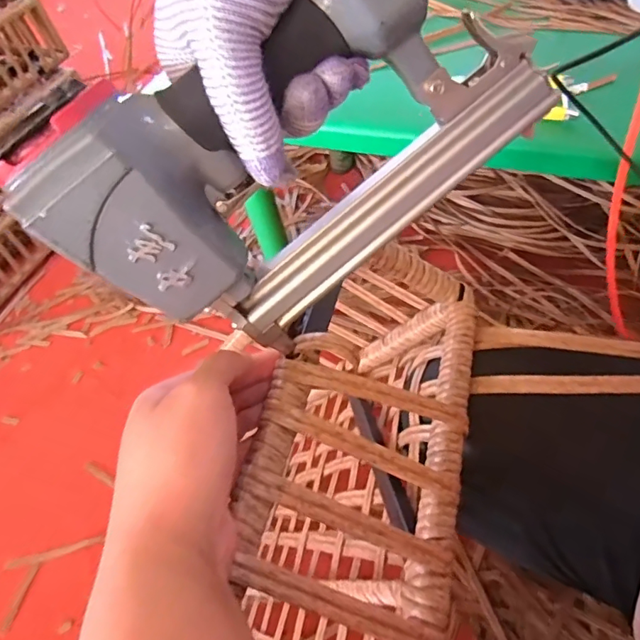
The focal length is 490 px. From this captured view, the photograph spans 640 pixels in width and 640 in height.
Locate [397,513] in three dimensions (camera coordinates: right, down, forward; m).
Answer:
(0.055, 0.128, 0.343)

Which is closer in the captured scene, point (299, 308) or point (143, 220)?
point (143, 220)

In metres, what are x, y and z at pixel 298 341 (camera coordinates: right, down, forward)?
(-0.011, 0.011, 0.299)

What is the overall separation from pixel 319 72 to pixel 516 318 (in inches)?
34.02

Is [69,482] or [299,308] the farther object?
[69,482]

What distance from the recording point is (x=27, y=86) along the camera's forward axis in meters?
1.155

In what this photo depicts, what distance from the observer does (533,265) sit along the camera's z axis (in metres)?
1.036

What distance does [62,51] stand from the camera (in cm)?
120.9

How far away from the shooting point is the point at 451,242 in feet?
3.637

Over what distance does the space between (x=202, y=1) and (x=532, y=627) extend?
83.5cm

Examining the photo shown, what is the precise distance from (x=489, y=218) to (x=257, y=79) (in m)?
0.998

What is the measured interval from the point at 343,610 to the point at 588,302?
88.5 cm

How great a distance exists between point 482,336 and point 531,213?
2.643 feet

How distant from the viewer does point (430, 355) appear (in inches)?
15.94

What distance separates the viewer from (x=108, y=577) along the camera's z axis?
0.638 feet

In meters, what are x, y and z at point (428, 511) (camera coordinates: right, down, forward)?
(0.068, 0.114, 0.305)

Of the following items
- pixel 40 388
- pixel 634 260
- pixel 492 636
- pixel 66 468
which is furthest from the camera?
pixel 40 388

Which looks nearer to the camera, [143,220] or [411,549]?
[143,220]

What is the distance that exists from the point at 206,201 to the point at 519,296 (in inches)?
34.36

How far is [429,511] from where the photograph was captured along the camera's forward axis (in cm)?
30.4

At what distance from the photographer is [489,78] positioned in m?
0.234

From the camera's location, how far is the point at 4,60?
1.110 m

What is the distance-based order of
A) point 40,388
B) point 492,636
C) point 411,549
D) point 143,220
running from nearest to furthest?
point 143,220, point 411,549, point 492,636, point 40,388
